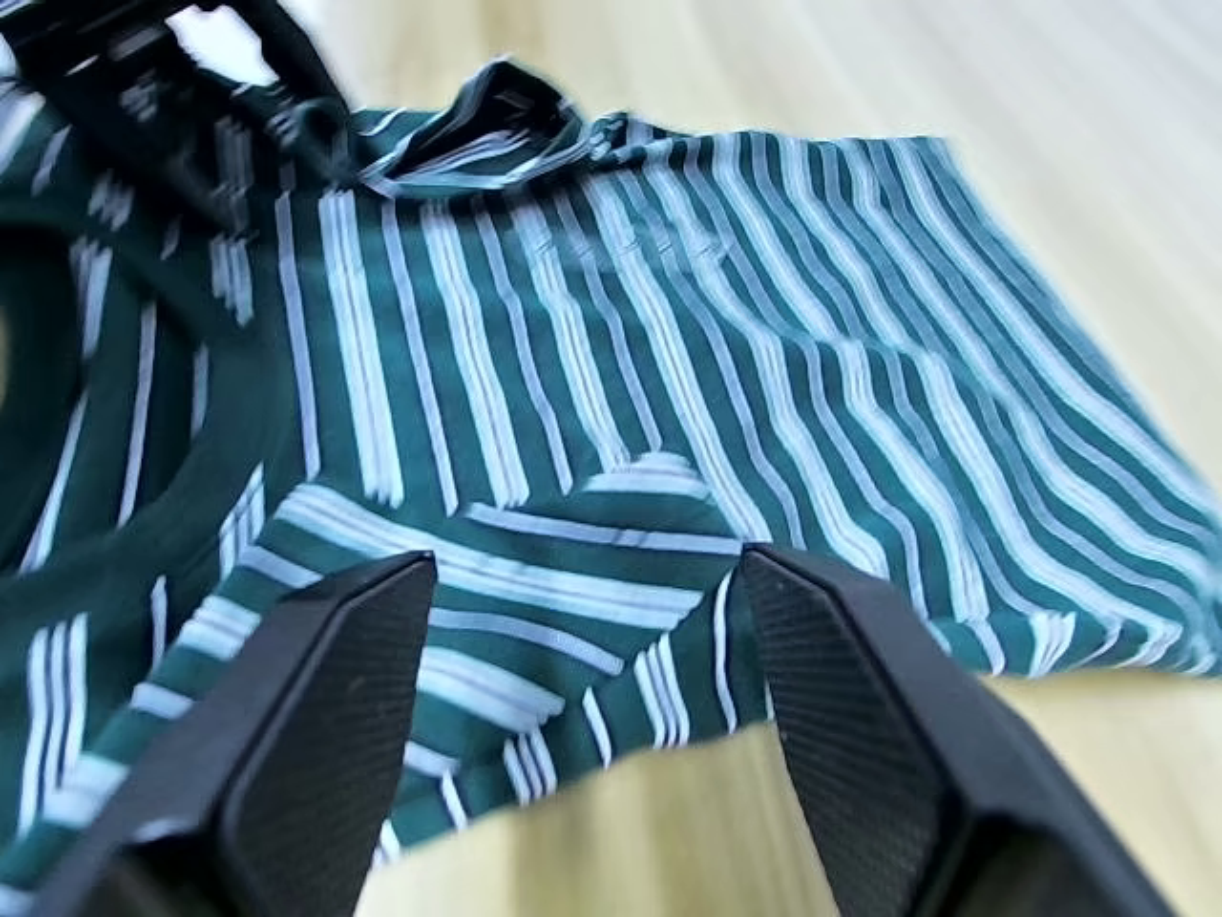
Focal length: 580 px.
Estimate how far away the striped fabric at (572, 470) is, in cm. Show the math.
Physical size: about 37.2 cm
Endpoints: (42, 498), (1164, 440)
Size in pixels = sqrt((1164 - 42)^2 + (498 - 440)^2) = 1123 px
Distance from the camera = focal length * physical size / size in pixels = 580 * 37.2 / 1123 = 19.2 cm
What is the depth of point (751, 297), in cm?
23.6
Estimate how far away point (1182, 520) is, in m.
0.201
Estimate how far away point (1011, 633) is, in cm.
17.4
